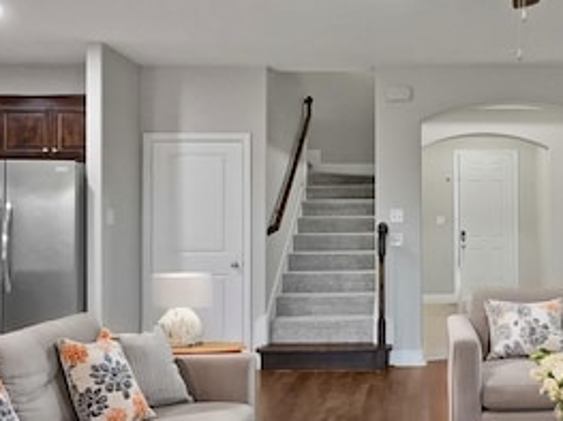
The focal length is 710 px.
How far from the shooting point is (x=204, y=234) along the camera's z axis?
6.56 m

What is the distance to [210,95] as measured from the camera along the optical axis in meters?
6.54

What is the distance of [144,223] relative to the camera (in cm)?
666

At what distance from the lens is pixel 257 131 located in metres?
6.46

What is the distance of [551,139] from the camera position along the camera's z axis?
8.68 m

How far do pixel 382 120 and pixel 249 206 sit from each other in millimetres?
1401

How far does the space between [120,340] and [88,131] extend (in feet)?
9.51

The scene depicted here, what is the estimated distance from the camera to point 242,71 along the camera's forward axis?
21.3 feet

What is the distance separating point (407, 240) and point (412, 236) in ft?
0.18

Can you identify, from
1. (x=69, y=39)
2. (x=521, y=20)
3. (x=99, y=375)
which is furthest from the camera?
(x=69, y=39)

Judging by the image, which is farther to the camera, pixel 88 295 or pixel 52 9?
pixel 88 295

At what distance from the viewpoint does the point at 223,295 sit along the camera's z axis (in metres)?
6.50

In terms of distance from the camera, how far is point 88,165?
5913mm

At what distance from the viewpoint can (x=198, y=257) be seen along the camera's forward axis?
6571 millimetres

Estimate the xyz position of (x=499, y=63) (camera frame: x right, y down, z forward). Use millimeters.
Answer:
(1906, -1297, 5942)

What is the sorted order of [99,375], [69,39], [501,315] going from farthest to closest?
[69,39] → [501,315] → [99,375]

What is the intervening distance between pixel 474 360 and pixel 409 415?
1266 millimetres

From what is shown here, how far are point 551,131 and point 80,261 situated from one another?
584 cm

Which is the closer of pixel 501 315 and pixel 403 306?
pixel 501 315

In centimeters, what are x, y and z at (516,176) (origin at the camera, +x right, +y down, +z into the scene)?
(331, -48, 955)

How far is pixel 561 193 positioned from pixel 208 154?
486 cm

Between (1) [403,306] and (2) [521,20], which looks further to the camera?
(1) [403,306]

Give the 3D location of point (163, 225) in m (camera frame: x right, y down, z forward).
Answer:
(-1.00, 0.13, 6.62)
